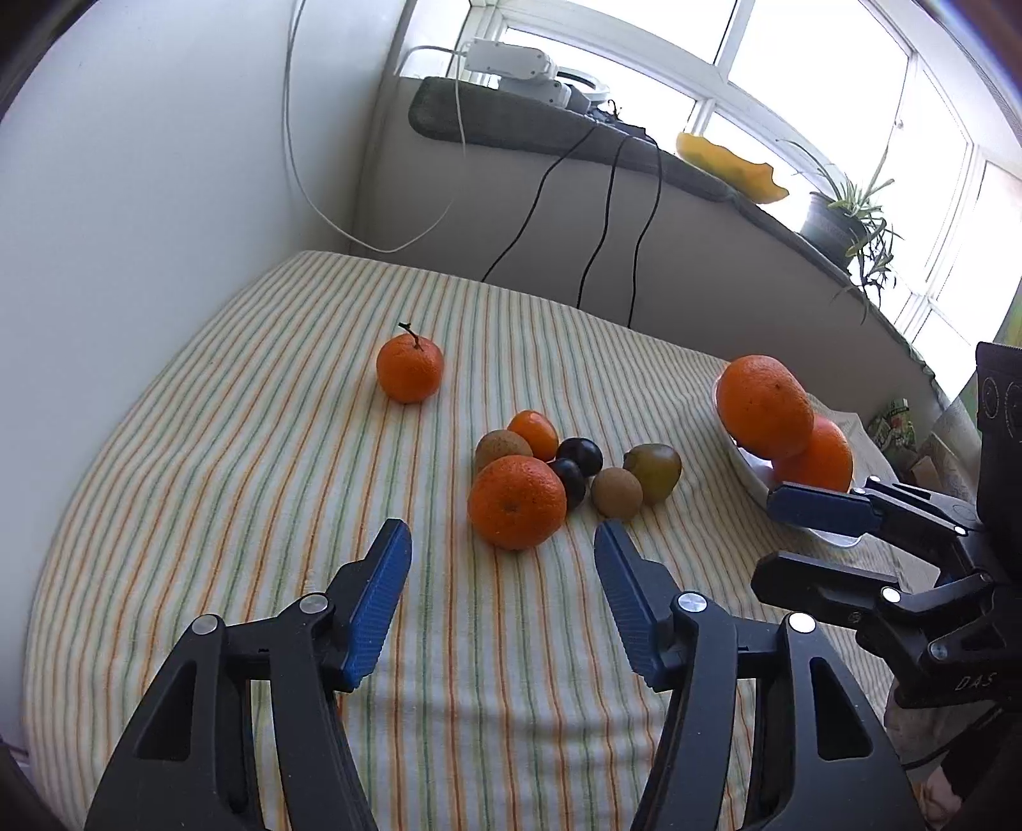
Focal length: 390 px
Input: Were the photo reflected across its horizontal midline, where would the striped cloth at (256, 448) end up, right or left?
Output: Left.
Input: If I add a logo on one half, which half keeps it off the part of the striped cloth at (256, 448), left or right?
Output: Right.
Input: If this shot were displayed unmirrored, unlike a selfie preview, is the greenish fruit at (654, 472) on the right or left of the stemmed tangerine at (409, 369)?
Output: Right.
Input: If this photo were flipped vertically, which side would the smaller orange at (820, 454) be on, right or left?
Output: Right.
